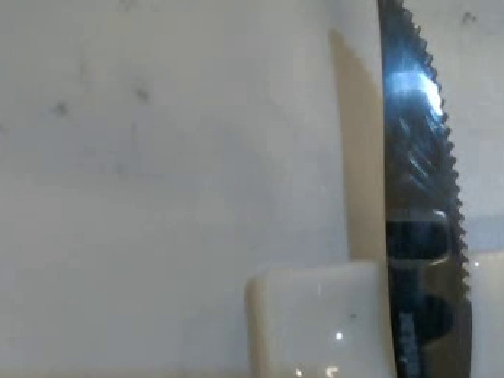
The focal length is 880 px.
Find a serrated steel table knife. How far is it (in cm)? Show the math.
Pixel: (432, 313)
Opposite edges: (389, 293), (464, 289)
Size in pixels = √((464 − 389)² + (293 − 289)²) = 75 px
Real size ≈ 1.7 cm
Depth = focal length × real size / size in pixels = 880 × 1.7 / 75 = 19.9 cm
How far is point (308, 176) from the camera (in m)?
0.219
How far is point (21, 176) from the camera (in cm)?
22.4
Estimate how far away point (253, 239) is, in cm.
21.9
